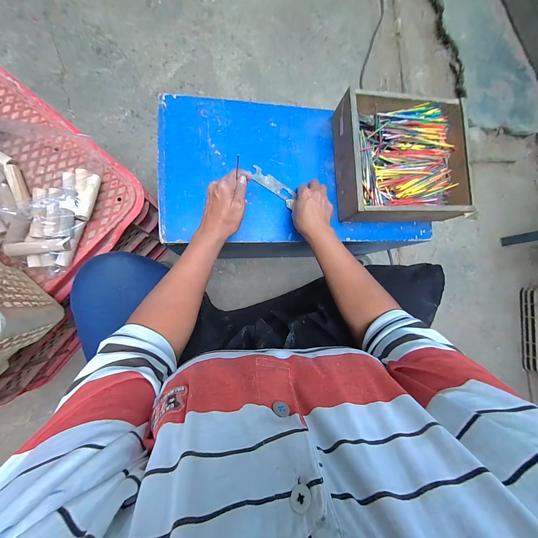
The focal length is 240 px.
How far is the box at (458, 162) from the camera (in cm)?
50.3
